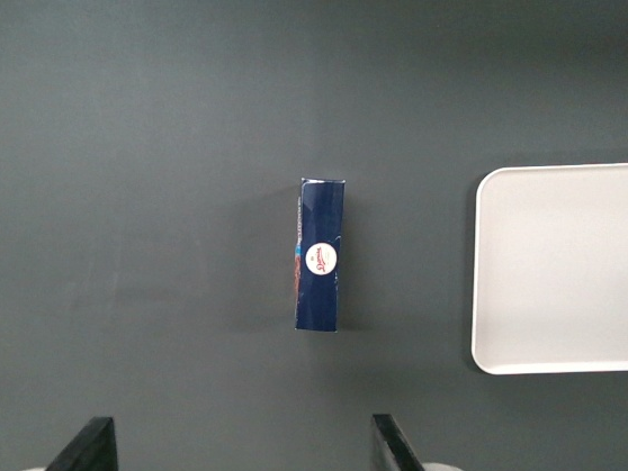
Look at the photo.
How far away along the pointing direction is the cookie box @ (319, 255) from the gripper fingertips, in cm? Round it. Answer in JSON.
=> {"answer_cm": 29}
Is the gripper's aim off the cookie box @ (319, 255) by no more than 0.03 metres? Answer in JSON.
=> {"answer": false}
